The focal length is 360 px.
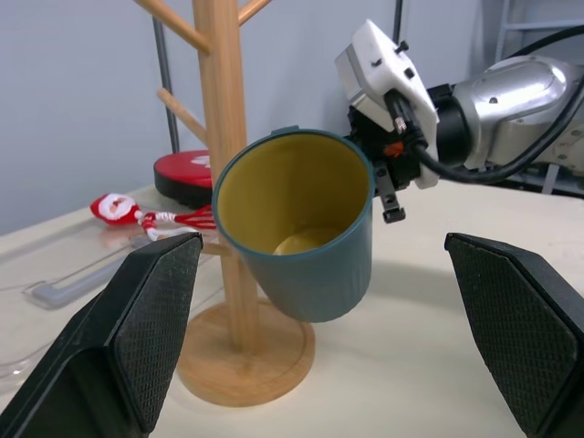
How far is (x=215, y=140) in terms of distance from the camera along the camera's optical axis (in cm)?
23.9

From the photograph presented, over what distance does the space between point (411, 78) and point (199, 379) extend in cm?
26.3

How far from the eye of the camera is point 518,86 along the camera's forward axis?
0.753 feet

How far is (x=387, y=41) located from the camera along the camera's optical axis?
0.193 metres

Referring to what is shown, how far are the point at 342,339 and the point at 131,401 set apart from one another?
297mm

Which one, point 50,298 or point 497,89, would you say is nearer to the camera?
point 497,89

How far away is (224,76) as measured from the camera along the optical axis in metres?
0.224

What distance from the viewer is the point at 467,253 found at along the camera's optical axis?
0.093m

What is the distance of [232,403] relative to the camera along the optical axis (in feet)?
0.897

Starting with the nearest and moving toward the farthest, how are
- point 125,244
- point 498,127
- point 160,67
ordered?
point 498,127
point 125,244
point 160,67

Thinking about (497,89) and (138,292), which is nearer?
(138,292)

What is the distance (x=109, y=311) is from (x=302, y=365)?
0.868 feet

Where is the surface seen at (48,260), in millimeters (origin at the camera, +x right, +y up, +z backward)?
(-312, -52, -458)

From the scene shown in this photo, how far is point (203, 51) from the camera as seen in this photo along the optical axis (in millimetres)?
215

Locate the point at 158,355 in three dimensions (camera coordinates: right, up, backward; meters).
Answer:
(-0.026, -0.027, -0.071)

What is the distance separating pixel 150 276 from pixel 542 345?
0.073 m

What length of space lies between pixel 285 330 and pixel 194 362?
3.32 inches

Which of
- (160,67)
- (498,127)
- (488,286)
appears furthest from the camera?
(160,67)

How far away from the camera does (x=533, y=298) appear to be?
66mm

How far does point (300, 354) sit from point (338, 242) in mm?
181

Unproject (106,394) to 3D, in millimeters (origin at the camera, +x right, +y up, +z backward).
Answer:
(-31, -29, -60)

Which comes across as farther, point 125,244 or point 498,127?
point 125,244

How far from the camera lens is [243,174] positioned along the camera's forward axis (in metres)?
0.207
